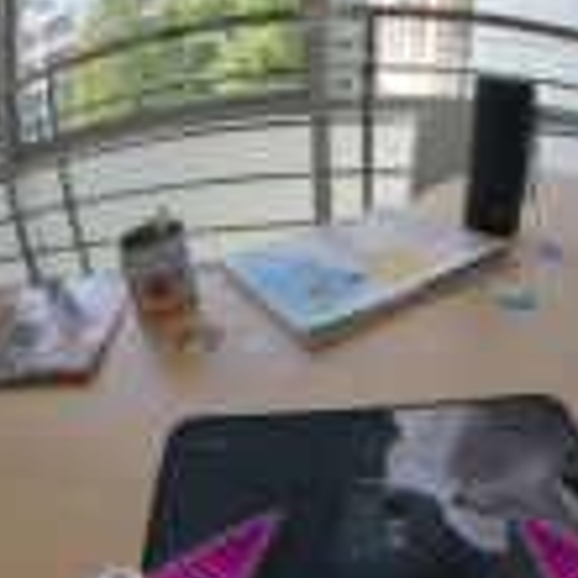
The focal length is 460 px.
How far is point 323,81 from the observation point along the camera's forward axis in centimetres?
158.9

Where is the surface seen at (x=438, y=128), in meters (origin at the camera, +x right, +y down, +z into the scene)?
(0.395, -0.462, 1.191)

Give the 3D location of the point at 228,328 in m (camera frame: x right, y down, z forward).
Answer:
(-0.058, 0.036, 0.436)

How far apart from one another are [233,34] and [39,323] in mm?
1441

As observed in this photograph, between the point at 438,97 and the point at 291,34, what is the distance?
0.604 meters

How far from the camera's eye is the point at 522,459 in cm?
25.9

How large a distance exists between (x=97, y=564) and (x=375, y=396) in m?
0.237

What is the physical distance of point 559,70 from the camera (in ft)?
4.674

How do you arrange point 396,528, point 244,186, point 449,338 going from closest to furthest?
point 396,528
point 449,338
point 244,186

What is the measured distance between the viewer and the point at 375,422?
309 mm

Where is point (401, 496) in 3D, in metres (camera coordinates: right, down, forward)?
(0.058, 0.111, 0.224)

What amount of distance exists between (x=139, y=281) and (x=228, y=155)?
143.5cm

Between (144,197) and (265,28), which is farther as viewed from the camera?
(144,197)

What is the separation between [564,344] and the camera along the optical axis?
1.177ft

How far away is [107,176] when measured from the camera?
1843 millimetres

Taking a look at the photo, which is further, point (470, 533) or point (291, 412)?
point (291, 412)

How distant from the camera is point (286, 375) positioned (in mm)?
367

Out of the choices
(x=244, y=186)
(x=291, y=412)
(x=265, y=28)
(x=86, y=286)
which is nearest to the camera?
(x=291, y=412)

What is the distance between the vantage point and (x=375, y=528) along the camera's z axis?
204 mm

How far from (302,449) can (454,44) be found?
1631 mm

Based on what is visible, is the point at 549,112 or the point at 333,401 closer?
the point at 333,401

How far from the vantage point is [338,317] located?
0.413m

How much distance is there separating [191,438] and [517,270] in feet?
1.290
